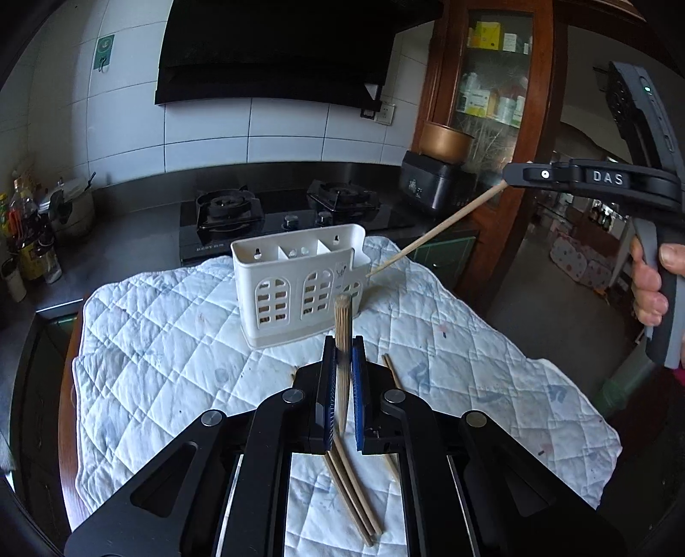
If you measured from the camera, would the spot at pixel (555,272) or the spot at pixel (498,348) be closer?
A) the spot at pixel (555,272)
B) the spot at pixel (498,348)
B) the spot at pixel (498,348)

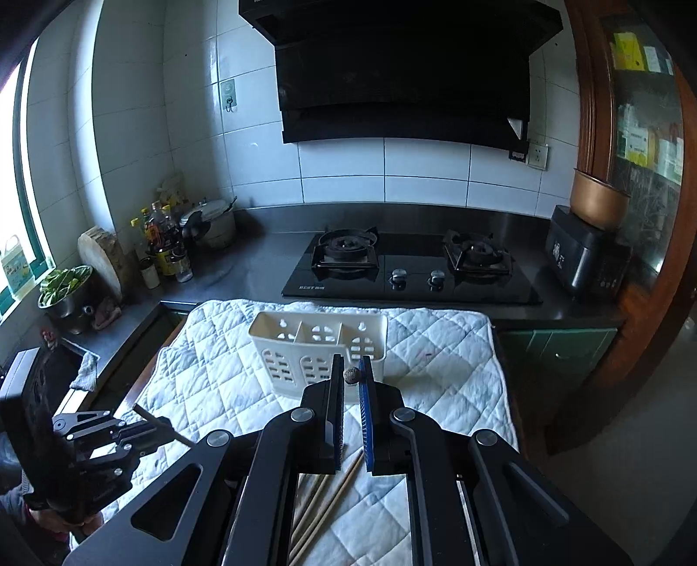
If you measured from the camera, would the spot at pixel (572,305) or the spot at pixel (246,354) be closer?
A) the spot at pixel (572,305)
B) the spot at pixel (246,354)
B) the spot at pixel (246,354)

